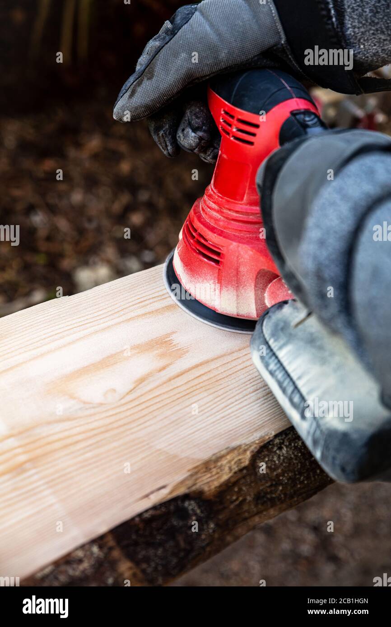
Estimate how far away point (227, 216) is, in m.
0.99
